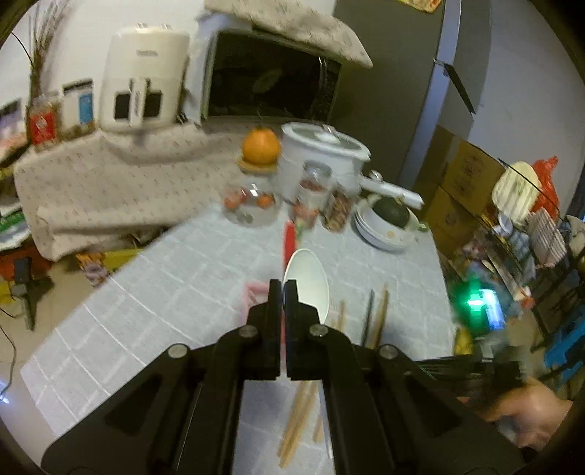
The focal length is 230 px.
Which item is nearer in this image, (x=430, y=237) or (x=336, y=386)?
(x=336, y=386)

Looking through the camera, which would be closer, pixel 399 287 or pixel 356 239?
pixel 399 287

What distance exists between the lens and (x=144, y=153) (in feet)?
1.556

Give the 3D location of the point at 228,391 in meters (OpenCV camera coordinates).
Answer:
(-0.015, 0.045, 0.050)

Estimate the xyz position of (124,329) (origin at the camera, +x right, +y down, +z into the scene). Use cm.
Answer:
(-22.2, 13.8, 23.5)

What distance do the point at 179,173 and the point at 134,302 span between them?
411 millimetres

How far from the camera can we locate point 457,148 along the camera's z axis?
0.839 meters

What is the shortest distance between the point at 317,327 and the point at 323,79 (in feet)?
2.402

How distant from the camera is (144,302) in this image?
27.9cm

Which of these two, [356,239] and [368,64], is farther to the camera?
[368,64]

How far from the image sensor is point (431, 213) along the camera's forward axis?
1.035 metres

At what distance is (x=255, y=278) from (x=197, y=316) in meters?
0.119

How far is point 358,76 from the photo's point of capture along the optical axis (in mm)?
731

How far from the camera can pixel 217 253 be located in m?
0.397

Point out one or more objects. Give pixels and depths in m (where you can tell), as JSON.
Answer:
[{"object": "green squash", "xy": [392, 211], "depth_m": 0.462}, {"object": "white spoon", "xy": [309, 281]}, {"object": "wire rack", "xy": [530, 226]}, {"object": "pink basket", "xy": [256, 291], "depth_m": 0.239}, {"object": "white pot", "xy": [325, 149], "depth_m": 0.451}, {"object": "red utensil", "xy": [290, 237]}]

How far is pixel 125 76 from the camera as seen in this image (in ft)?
1.103

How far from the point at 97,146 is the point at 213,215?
36.3cm

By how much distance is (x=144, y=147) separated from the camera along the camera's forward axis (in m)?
0.466
